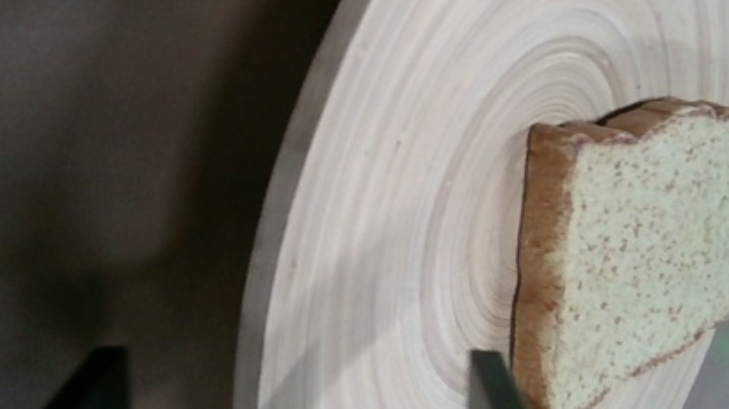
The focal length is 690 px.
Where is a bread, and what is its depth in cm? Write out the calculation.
Pixel: (640, 224)
Edges: (628, 378), (651, 101)
Apparent size = √((651 - 628)² + (378 - 101)²) = 278 px
Real size ≈ 11.4 cm
Distance from the camera = focal length · real size / apparent size = 690 · 11.4 / 278 = 28.3 cm
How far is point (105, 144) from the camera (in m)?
0.14
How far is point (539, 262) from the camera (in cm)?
24.6
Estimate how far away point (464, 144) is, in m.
0.21
